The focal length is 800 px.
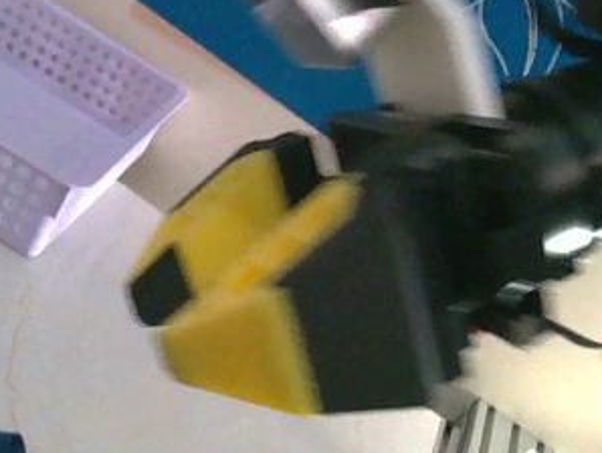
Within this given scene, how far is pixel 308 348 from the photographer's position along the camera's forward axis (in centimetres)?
18.5

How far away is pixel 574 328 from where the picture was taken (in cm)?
73.4

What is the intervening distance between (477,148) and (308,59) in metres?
0.056

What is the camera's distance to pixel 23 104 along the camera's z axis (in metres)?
0.742

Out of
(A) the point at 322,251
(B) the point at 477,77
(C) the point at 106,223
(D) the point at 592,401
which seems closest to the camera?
(A) the point at 322,251

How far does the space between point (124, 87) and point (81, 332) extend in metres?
0.297

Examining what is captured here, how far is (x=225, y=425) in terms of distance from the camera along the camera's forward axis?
1.847 ft

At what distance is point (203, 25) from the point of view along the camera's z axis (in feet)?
2.427

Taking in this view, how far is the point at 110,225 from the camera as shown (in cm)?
67.4

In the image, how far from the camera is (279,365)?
0.184 m

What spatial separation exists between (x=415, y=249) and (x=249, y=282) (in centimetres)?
4.1

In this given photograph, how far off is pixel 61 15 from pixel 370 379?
0.654m

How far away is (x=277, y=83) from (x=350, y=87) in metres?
0.068

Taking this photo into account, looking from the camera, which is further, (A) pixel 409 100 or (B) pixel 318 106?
(B) pixel 318 106

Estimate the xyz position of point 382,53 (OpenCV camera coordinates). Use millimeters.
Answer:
(22, -47, 222)

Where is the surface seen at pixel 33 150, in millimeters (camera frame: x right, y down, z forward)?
(-235, -66, 692)

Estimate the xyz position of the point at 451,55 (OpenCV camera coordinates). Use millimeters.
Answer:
(39, -45, 213)

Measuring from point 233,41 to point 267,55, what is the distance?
0.114 feet

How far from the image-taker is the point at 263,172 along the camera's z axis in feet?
0.807

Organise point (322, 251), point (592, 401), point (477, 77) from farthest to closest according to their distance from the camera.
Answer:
point (592, 401) > point (477, 77) > point (322, 251)

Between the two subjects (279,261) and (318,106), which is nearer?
(279,261)

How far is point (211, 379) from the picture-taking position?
0.193 meters

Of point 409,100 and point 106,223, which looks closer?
point 409,100
